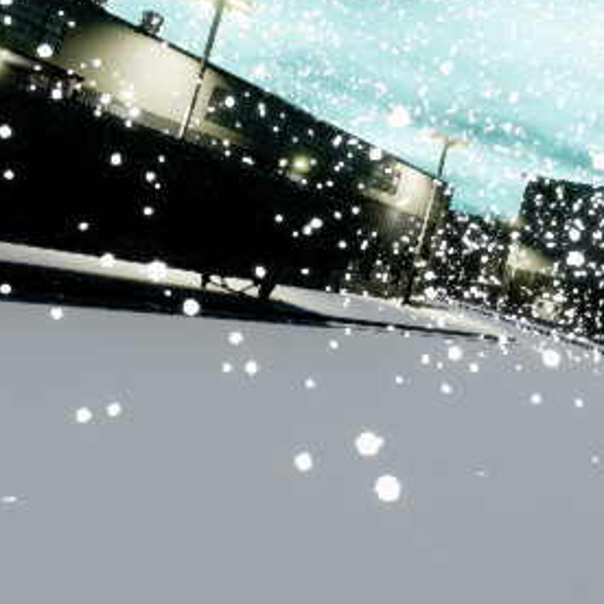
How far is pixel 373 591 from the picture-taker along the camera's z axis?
6.38 m

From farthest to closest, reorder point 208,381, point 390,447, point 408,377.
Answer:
1. point 408,377
2. point 208,381
3. point 390,447

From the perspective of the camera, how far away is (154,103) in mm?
25511

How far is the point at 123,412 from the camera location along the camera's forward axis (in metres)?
8.98

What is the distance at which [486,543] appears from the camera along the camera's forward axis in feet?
26.9

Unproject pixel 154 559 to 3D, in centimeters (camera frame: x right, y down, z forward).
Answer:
(-112, 187, 583)

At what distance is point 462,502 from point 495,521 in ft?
1.66

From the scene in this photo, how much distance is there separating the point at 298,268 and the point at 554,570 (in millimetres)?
12981

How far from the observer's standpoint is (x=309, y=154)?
33.6 metres

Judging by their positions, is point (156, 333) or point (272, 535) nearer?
point (272, 535)

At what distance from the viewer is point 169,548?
6.07 m

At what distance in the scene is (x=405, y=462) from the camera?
10.3 metres

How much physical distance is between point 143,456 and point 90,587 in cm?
256

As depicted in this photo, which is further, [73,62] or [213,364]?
[73,62]

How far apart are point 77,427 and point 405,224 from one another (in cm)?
3583

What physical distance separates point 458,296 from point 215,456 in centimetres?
6559

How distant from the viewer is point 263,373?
1334 cm

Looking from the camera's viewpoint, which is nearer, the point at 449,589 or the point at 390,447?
the point at 449,589

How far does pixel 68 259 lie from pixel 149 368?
29.0ft

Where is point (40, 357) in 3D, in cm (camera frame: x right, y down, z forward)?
(-367, 69, 1022)

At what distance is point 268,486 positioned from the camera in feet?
26.1

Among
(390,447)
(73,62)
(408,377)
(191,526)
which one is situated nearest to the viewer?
(191,526)

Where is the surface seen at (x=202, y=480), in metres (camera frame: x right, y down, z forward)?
(-1.01, 1.72, 7.63)
